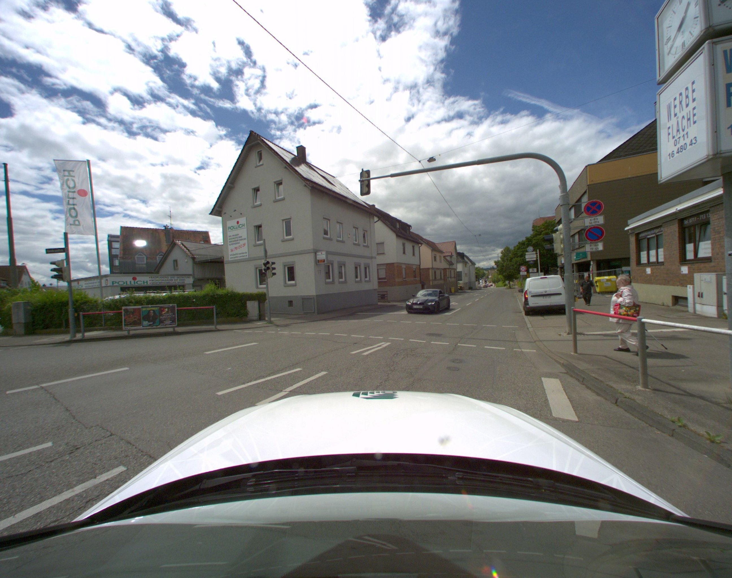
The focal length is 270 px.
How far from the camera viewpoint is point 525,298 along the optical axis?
1284 centimetres

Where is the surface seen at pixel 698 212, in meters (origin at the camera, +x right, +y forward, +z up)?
(12.19, 10.20, 2.73)

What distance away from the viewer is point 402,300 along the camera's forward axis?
102 ft

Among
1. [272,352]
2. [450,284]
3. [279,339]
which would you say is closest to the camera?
[272,352]

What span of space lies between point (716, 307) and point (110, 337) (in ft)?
70.0

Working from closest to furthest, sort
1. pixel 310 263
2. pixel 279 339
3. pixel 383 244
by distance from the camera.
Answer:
pixel 279 339 < pixel 310 263 < pixel 383 244

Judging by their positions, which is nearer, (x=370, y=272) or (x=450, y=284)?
(x=370, y=272)

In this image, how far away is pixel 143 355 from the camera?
7.19m

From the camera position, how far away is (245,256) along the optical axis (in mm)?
20937

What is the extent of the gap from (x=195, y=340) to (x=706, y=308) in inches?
686

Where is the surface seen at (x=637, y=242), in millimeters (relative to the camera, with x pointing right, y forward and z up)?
(14658, 15074, 2447)

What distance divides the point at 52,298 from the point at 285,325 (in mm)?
10987

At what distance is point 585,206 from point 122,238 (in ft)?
185

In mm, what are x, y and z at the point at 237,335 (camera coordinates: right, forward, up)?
(-5107, 10441, -1801)

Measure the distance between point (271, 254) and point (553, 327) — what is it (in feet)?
56.6

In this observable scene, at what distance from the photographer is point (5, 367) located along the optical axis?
22.6ft

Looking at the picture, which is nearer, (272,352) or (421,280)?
(272,352)

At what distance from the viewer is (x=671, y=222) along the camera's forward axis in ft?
38.6

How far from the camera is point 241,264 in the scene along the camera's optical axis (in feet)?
69.2

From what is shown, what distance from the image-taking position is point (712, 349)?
17.0 ft

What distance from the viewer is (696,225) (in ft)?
35.8

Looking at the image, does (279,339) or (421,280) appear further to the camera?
(421,280)

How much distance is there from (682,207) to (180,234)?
5906 cm
